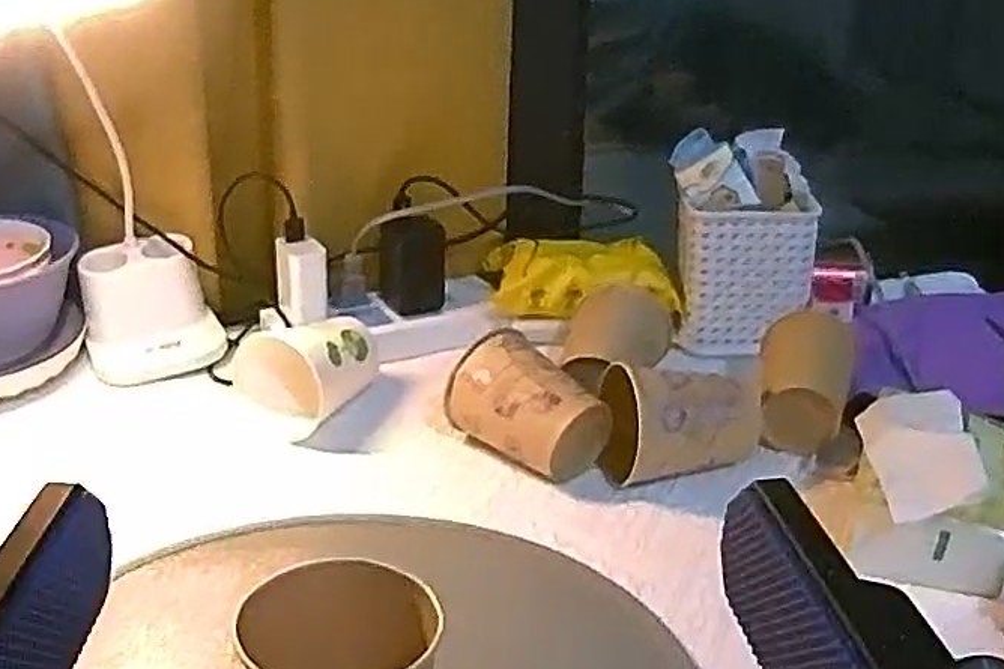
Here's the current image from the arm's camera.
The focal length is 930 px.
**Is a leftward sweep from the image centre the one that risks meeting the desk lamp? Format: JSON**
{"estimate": "yes"}

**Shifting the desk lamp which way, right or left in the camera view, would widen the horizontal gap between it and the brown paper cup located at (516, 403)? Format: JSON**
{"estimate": "left"}

